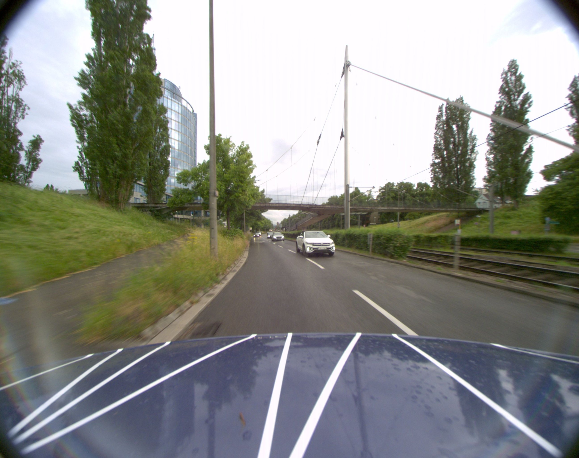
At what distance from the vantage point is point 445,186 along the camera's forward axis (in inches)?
1910

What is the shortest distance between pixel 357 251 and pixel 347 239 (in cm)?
292

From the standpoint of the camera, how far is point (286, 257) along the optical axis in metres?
12.9

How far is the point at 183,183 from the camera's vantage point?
1766cm

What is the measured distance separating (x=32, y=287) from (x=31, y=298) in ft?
2.15

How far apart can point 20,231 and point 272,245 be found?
17.6 metres

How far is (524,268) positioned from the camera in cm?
812

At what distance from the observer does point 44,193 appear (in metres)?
13.2

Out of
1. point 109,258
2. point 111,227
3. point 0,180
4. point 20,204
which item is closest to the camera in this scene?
point 109,258

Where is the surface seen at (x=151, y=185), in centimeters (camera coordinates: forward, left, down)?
(2865, 1962, -640)

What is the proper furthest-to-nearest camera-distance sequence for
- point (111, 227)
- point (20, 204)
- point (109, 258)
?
1. point (111, 227)
2. point (20, 204)
3. point (109, 258)

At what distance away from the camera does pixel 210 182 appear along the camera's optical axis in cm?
748

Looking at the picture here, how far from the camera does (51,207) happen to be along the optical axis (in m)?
10.6

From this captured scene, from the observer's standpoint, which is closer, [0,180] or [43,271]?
[43,271]

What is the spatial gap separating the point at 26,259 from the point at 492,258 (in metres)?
17.7

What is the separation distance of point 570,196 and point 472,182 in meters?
24.8

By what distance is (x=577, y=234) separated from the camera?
24.9 metres

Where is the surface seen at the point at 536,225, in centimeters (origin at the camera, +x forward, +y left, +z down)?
(3000, -3632, -90)

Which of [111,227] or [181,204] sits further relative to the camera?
[181,204]

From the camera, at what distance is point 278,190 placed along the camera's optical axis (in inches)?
1380

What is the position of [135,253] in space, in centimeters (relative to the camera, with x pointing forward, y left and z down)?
(1019, 777, 110)

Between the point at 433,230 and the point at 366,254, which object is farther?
the point at 433,230

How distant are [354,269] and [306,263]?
2.59 metres
